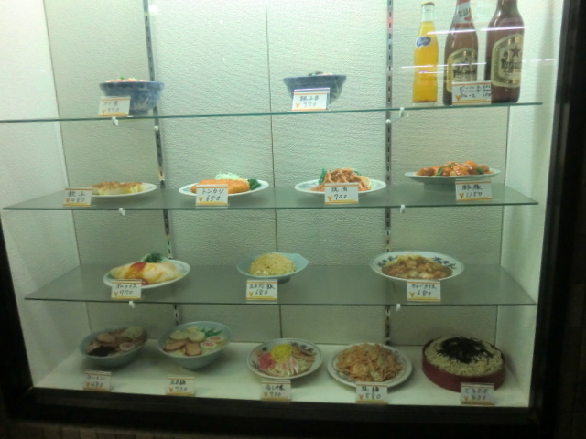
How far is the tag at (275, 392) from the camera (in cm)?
104.4
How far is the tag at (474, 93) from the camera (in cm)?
87.1
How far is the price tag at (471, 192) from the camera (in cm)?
92.4
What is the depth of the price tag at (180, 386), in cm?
107.9
